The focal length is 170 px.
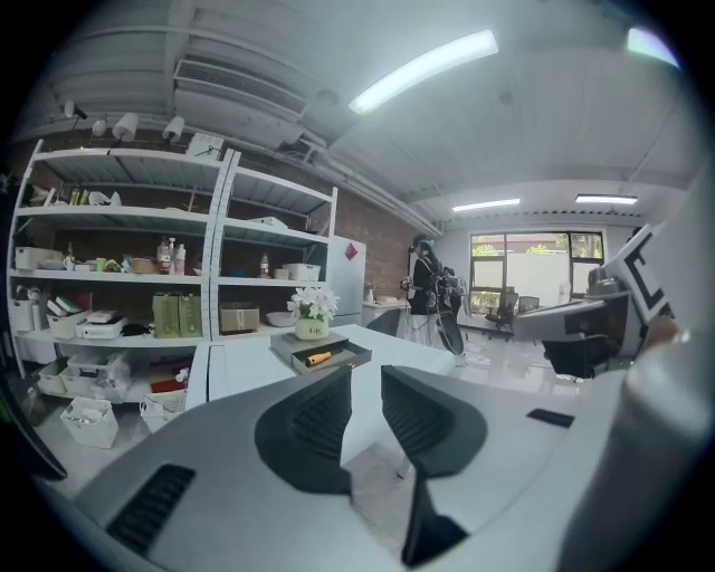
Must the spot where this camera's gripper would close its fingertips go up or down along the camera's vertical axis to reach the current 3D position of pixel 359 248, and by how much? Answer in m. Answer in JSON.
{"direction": "up", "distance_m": 0.489}

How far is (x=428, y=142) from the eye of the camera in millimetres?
1661

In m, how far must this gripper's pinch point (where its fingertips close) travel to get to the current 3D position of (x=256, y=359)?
0.526

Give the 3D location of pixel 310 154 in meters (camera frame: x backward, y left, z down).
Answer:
(-1.636, 0.570, -1.539)

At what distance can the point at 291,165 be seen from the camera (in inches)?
71.94

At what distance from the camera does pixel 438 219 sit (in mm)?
4164

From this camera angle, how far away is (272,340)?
1.827ft

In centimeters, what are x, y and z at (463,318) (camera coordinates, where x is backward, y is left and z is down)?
(-389.2, -267.3, 84.2)

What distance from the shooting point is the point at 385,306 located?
7.887 feet

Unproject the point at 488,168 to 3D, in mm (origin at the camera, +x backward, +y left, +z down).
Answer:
(-1834, -1937, -1767)

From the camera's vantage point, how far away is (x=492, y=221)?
139.52 inches

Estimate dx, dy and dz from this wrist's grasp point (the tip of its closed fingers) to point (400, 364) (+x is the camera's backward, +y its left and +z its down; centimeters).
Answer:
(-41.3, -13.1, 20.9)

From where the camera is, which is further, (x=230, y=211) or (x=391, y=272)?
(x=391, y=272)

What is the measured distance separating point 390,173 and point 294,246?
2011mm

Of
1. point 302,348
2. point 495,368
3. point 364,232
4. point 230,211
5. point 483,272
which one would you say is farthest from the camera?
point 483,272

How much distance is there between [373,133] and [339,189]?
38.04 inches

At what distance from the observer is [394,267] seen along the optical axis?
3477 mm

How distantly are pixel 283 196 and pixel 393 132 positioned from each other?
1.509 m

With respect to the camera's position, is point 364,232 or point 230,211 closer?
point 230,211

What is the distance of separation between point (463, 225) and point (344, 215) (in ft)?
11.408

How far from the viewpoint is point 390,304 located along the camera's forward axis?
2614 millimetres

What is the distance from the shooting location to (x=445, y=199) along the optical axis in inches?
120.75

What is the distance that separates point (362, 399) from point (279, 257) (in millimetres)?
1846

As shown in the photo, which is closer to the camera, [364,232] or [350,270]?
[350,270]

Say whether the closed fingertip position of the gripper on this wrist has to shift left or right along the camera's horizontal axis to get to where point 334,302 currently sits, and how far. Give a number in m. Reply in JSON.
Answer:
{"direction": "left", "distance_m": 0.096}

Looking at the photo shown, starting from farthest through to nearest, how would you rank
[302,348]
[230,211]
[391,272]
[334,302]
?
1. [391,272]
2. [230,211]
3. [334,302]
4. [302,348]

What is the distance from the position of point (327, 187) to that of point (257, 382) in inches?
100.44
